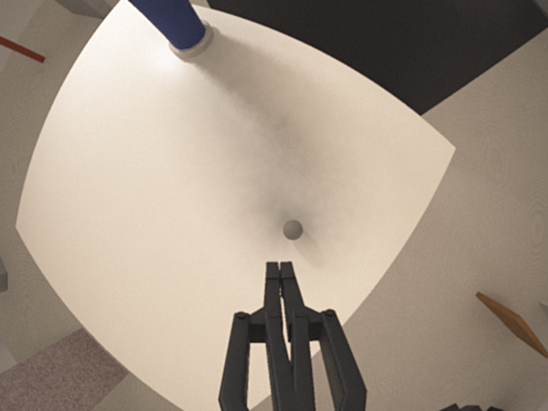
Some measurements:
### the depth at the spot at [147, 52] (centimetres)?
37.9

### What's the camera depth reading for the ball near [293, 229] (centimetres)?
33.4

### Report the point-to-point distance between the ball near [293, 229] and the spot at [316, 96]. Use centimetres.
21.4

### Would you say the spot at [49, 137] sits under 20 centimetres away from the camera? Yes or no?
no

### Any idea how far the spot at [494, 279] is from the spot at [77, 143] (centimetres)?
194.8

### How far is the spot at [376, 45] from the spot at [49, 137] (centimetres)?
91.4

